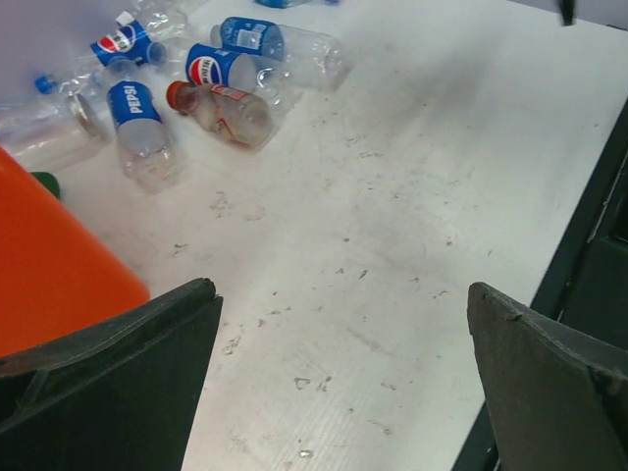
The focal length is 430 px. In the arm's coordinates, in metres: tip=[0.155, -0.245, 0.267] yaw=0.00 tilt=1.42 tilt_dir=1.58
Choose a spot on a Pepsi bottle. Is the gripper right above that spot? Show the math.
Pepsi bottle: pixel (150, 162)
Going straight down, the gripper lands at: (369, 411)
Error right in the picture ≈ -0.246 m
Error up in the picture ≈ 0.259 m
Picture right, in the arm's axes = (cos(yaw), sin(yaw)) = (cos(0.00), sin(0.00)) = (1.000, 0.000)
Picture up, in the arm's axes = (-sin(yaw), cos(yaw)) = (0.000, 1.000)
Move = error right · picture right + error up · picture up = -0.246 · (1.000, 0.000) + 0.259 · (0.000, 1.000) = (-0.246, 0.259) m
New position = tip + move = (0.155, -0.245) + (-0.246, 0.259) = (-0.091, 0.014) m
Distance to move = √((-0.246)² + 0.259²) = 0.357 m
Lined up (within 0.02 m)? 0.357 ≥ 0.02, so no
